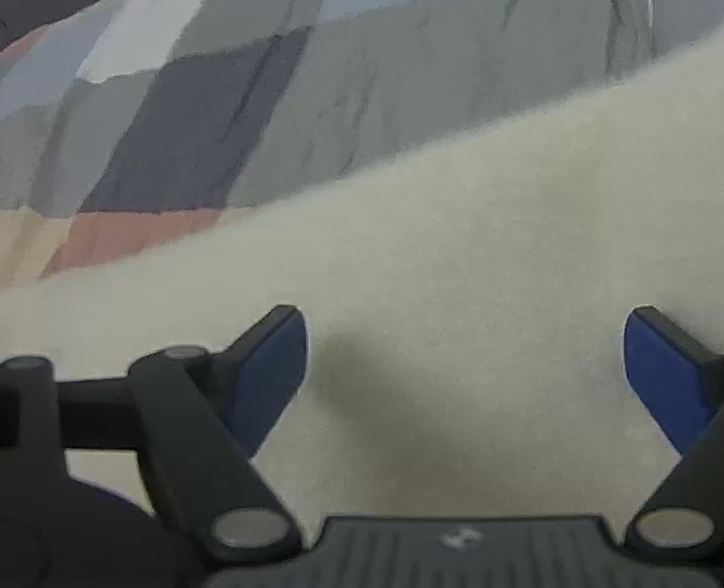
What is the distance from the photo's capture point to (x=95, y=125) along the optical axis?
2.051 feet

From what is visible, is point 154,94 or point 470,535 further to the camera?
point 154,94

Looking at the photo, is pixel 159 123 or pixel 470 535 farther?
pixel 159 123

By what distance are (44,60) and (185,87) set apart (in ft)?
1.49

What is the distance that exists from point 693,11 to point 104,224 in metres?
0.40

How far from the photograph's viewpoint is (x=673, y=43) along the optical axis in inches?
10.93

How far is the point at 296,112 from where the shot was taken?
16.87 inches

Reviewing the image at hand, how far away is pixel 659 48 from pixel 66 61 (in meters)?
0.73

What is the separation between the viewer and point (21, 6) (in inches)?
60.34

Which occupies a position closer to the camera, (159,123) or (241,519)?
(241,519)

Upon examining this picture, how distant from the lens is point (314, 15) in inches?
19.58

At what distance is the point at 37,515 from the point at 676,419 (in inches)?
3.56

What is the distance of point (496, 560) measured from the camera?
5.8 cm

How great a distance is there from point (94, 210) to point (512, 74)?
1.100ft

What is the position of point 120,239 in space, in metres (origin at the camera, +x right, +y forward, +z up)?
(-0.162, 0.464, 0.031)

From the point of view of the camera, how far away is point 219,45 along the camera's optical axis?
0.56m

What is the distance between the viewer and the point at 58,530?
0.06 meters

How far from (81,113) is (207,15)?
6.44 inches

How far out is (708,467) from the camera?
6.8 centimetres

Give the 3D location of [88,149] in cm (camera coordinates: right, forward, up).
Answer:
(-24.4, 59.7, 11.7)

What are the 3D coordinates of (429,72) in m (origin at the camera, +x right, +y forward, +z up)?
(0.035, 0.373, 0.118)
